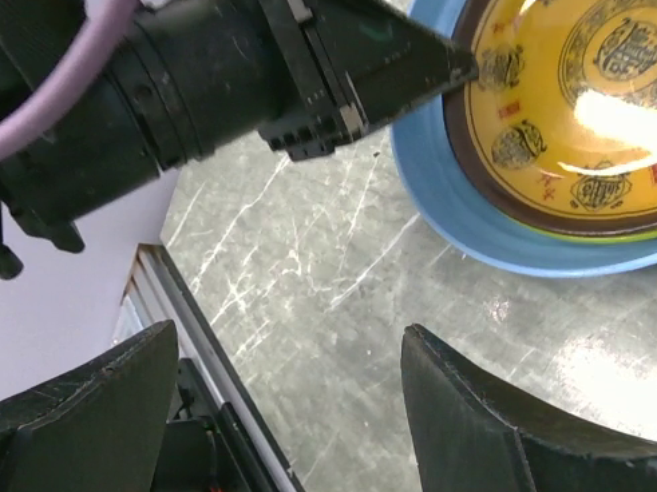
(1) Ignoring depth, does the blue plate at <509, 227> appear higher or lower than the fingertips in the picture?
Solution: higher
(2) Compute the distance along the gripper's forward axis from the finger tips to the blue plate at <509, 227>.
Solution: roughly 92 millimeters
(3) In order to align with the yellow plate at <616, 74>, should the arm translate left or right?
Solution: right
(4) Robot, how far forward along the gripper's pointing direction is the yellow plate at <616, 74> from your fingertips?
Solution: roughly 117 millimeters
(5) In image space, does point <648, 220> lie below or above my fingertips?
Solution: above
